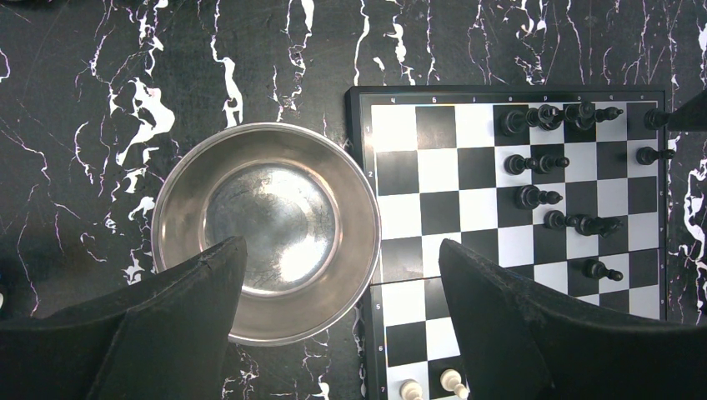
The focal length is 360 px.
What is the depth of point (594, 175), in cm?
29.6
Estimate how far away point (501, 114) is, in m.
0.276
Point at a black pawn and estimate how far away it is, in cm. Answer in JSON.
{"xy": [646, 154], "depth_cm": 30.1}
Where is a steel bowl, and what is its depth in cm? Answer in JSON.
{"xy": [266, 185], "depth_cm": 25.4}
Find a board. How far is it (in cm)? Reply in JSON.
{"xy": [430, 149], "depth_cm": 26.6}
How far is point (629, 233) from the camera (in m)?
0.307
